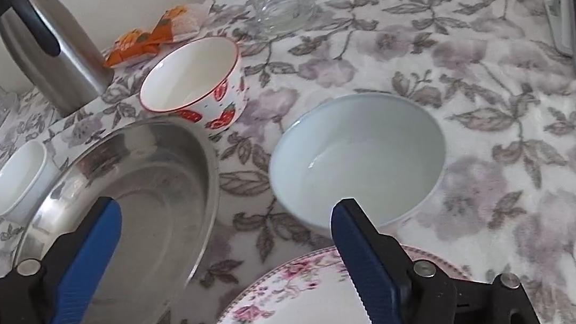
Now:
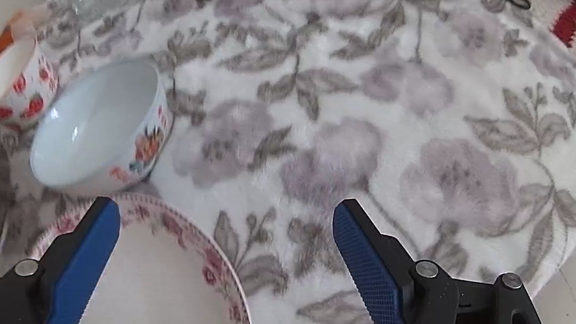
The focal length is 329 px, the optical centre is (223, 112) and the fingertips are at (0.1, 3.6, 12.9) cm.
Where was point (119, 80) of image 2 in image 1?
[373, 114]
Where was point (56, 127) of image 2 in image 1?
[294, 150]
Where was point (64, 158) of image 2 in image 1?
[299, 188]
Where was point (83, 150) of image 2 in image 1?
[324, 181]
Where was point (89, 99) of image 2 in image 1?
[326, 127]
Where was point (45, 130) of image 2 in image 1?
[283, 152]
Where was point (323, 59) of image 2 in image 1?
[540, 131]
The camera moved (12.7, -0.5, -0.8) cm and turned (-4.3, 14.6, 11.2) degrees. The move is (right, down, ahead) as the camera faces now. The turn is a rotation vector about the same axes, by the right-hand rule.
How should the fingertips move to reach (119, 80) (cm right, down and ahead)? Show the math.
Same point in image 1: (373, 114)
Lens distortion: too large to triangulate
Estimated depth ≈ 24.5 cm
Right of the camera ≈ -8.0 cm
Down from the camera ≈ -2.5 cm
Offset = (right, down, depth) - fingertips = (-8.0, -2.5, 24.5) - (0.1, 3.6, 12.9) = (-8.1, -6.1, 11.6) cm
If I closed now, would that point be between the fingertips? no
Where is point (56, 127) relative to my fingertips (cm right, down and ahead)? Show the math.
Same point in image 1: (294, 150)
Lens distortion: too large to triangulate
Estimated depth ≈ 23.9 cm
Right of the camera ≈ -13.3 cm
Down from the camera ≈ 1.2 cm
Offset = (right, down, depth) - fingertips = (-13.3, 1.2, 23.9) - (0.1, 3.6, 12.9) = (-13.4, -2.4, 11.0) cm
If I closed now, would that point be between the fingertips? no
